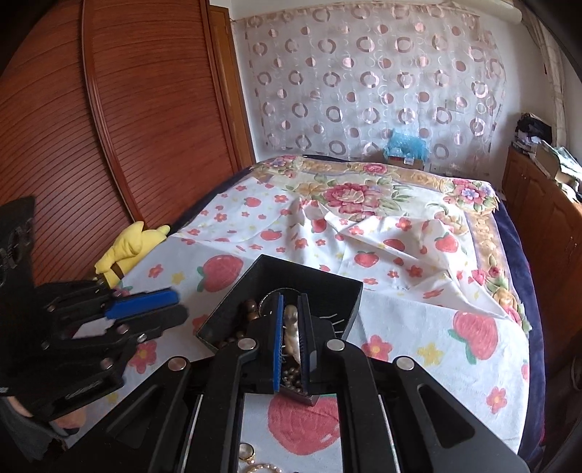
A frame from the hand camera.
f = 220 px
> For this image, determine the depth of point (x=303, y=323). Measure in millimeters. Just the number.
95
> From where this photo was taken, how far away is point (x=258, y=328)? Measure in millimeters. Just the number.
93
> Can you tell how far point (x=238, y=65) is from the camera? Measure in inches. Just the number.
63.5
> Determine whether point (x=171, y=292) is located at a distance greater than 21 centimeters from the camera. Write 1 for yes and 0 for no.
0
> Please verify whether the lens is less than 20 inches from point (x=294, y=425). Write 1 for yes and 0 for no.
1
